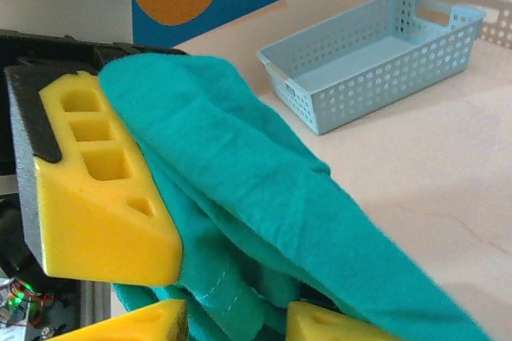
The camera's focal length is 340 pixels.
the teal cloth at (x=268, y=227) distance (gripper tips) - 1.4 in
